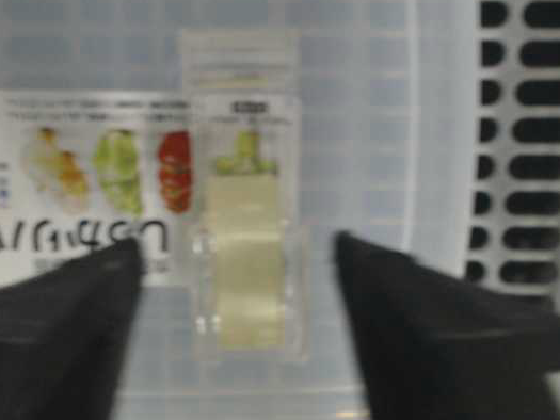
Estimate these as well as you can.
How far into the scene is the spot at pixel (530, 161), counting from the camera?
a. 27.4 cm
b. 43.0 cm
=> a
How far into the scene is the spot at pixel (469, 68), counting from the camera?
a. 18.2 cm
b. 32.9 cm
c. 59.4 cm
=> a
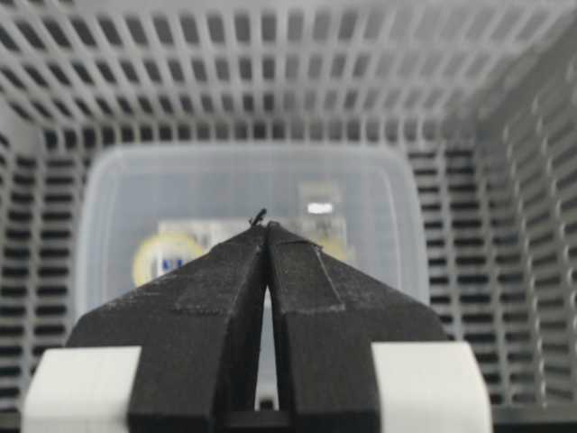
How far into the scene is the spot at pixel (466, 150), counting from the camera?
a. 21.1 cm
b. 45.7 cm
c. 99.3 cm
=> b
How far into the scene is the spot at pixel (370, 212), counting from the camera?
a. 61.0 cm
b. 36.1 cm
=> b
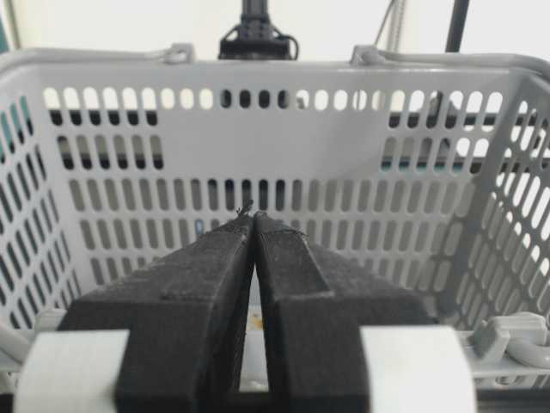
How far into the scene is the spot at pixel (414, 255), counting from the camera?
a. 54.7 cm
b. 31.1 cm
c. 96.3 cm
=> a
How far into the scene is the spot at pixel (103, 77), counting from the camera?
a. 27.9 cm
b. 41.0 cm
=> b
